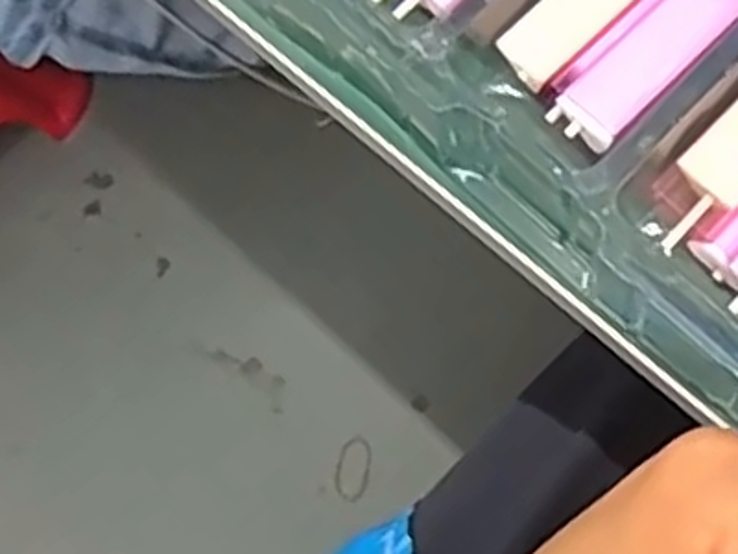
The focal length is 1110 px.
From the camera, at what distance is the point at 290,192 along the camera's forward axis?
118.8cm

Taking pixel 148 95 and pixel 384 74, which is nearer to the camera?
pixel 384 74

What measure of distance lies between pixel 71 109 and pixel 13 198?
0.354 ft

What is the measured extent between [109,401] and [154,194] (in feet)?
0.741

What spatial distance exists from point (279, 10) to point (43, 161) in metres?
0.983

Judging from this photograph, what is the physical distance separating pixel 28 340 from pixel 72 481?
0.163m

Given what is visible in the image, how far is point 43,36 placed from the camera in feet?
2.795

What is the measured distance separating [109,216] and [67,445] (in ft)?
0.848

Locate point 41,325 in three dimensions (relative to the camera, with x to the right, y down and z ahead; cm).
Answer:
(-32.1, 4.4, 122.2)

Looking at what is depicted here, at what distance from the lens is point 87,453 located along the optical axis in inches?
50.17

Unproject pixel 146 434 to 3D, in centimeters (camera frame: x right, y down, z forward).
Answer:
(-22.5, 16.3, 126.7)

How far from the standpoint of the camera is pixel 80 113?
1195 millimetres

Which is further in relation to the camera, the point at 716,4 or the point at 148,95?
the point at 148,95

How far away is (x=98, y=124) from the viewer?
1208 millimetres

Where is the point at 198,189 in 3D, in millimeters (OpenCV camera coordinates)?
(-168, -94, 1196)

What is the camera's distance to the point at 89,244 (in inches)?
46.66

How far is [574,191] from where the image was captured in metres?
0.230

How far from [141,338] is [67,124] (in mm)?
232

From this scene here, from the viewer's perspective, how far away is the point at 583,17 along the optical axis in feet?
0.818

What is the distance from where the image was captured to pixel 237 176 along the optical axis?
3.893 ft
